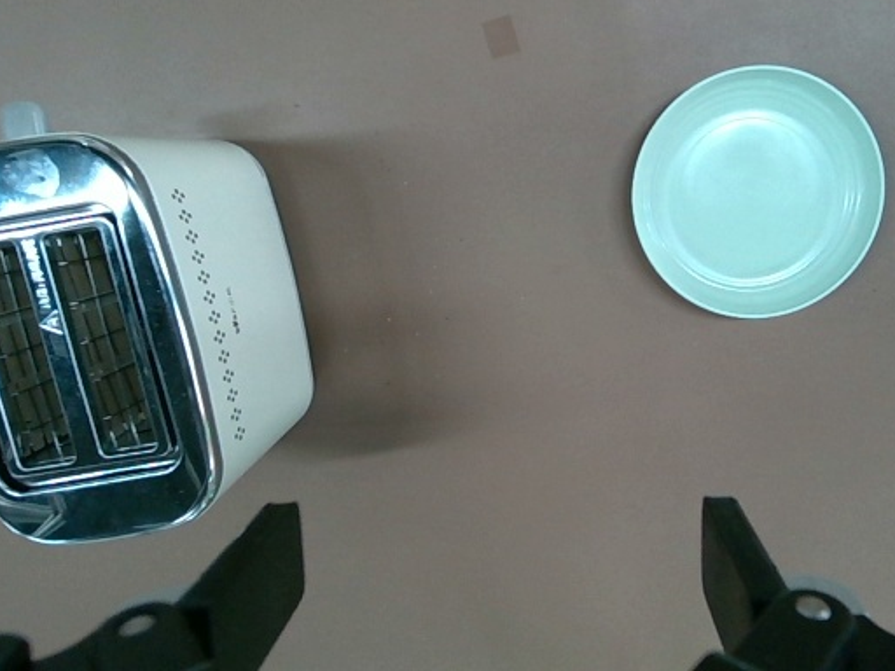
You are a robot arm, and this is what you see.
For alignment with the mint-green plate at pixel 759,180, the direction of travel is right.
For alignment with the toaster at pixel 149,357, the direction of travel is left.
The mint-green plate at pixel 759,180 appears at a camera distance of 54.7 cm.
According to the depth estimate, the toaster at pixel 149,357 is 39.8 cm from the camera.
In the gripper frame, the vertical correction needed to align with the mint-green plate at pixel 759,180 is 9.1 cm up.
